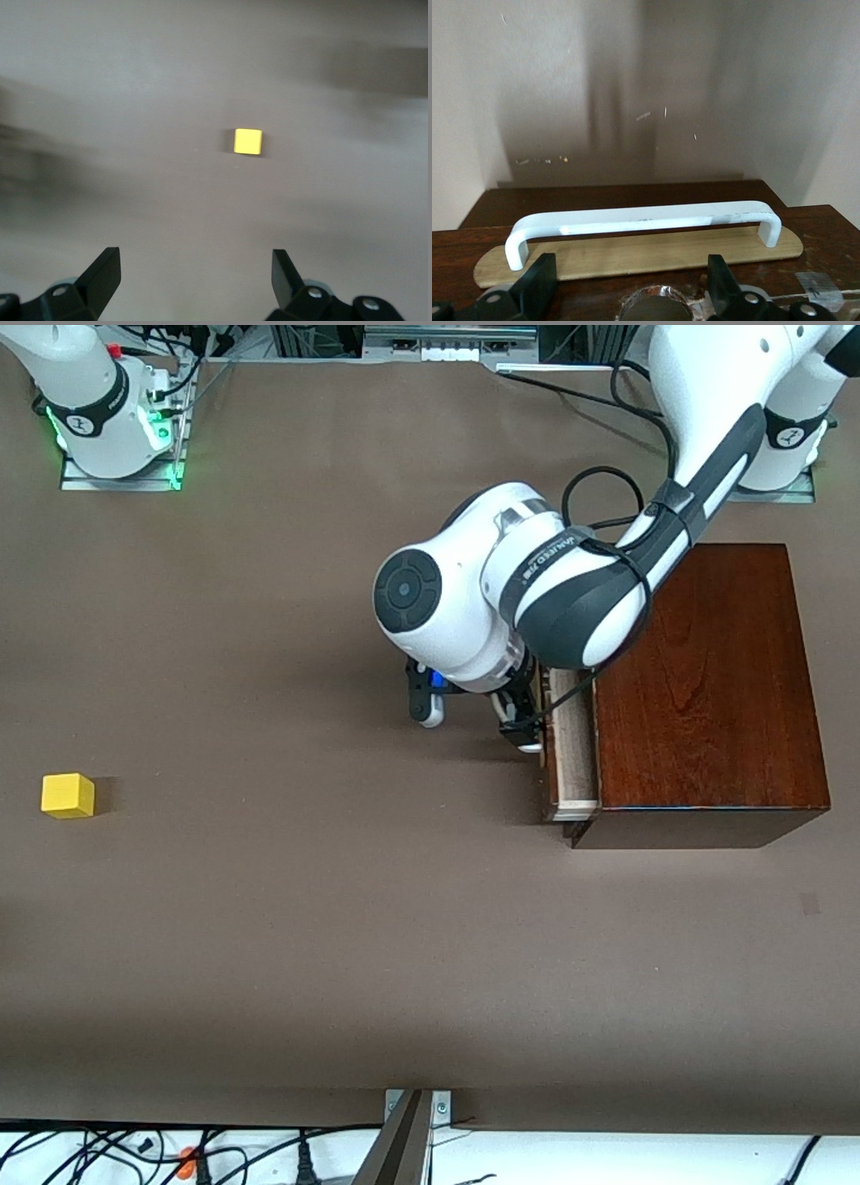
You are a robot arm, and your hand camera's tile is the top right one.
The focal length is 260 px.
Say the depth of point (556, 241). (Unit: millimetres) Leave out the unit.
183

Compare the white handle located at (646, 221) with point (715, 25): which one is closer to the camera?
white handle located at (646, 221)

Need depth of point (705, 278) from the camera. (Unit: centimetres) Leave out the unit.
16

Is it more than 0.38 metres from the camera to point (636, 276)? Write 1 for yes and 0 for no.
0

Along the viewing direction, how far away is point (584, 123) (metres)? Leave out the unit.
0.27

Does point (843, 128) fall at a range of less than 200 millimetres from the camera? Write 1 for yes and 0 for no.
0

